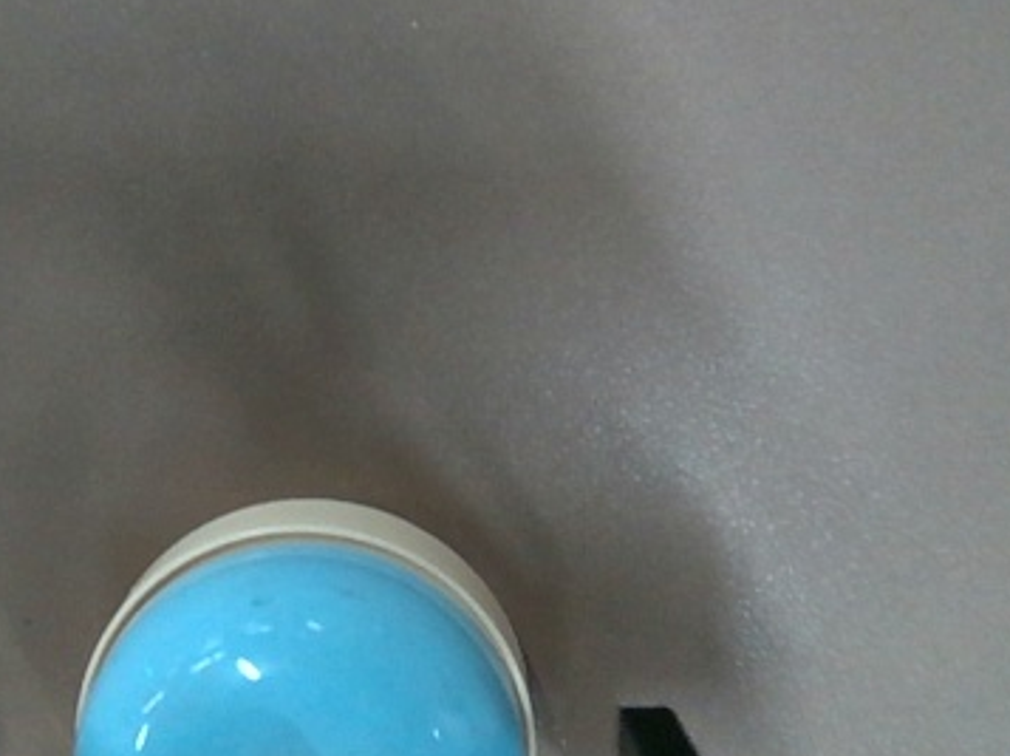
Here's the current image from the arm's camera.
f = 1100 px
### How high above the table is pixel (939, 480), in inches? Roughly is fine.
0 inches.

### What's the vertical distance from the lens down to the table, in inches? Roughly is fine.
6 inches.

